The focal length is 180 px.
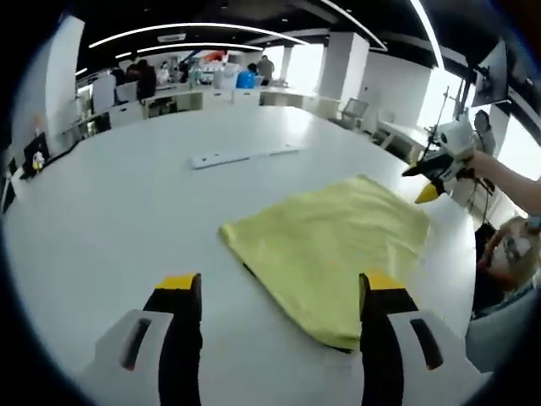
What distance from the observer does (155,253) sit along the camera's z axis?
0.173m

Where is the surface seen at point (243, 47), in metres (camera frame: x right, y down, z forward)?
(-1.260, -5.515, 4.687)

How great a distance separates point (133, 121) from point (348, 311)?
2317mm

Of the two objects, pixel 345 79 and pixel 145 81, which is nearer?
pixel 145 81

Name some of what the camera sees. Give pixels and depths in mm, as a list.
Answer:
- long white strip [241, 156]: 391 mm
- yellow cloth garment [334, 245]: 223 mm
- white table [127, 211]: 208 mm

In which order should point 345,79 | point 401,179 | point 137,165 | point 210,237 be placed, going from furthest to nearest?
point 345,79, point 401,179, point 137,165, point 210,237

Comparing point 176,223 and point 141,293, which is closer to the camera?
point 141,293

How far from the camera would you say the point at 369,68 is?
3.500m

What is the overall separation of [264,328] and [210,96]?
232.6cm

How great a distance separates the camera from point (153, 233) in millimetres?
194

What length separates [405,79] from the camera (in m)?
2.918

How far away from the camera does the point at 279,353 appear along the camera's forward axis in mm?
116

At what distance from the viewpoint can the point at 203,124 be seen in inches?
22.10

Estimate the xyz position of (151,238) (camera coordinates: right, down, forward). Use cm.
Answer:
(-16.5, 5.0, 18.7)

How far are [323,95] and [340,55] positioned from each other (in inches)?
47.56

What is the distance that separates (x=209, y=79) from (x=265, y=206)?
588.6 cm

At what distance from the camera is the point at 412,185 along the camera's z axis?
44.0cm

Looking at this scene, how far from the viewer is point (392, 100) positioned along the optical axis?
341.6 centimetres
